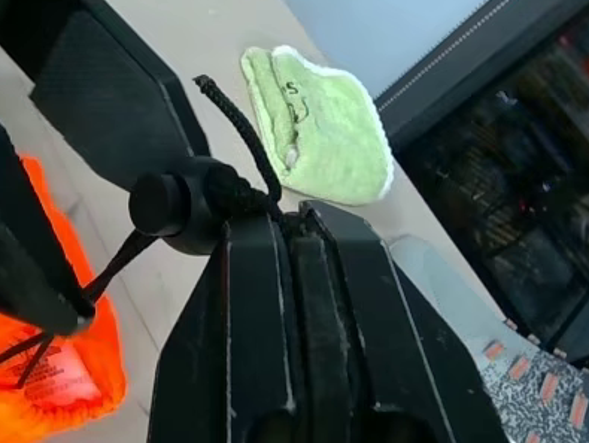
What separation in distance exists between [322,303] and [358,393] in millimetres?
12

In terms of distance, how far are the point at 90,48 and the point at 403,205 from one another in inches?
19.93

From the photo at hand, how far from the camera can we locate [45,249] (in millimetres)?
85

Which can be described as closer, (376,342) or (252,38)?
(376,342)

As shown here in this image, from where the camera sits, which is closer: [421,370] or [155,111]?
[421,370]

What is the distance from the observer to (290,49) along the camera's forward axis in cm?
51.2

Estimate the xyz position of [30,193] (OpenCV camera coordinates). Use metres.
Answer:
(-0.040, -0.004, 0.085)

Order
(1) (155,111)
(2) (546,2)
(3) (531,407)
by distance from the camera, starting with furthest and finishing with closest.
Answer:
(2) (546,2) > (3) (531,407) > (1) (155,111)

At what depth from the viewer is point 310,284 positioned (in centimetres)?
7.5

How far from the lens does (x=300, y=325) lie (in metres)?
0.069

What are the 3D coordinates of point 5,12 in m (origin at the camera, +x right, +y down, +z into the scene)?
(-0.067, -0.048, 0.125)

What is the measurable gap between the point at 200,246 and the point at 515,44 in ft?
2.590

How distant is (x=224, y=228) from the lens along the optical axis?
88 millimetres

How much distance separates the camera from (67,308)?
8.5cm

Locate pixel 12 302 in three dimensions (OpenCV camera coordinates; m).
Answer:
(-0.043, 0.013, 0.087)

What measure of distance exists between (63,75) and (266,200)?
0.062 meters

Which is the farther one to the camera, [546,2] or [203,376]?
[546,2]

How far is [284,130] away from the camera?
47.1cm

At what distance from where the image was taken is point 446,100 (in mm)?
817

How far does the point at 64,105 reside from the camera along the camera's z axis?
4.96 inches

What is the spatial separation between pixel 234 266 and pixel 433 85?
2.477 ft

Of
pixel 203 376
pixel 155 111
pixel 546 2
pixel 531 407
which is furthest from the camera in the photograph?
pixel 546 2
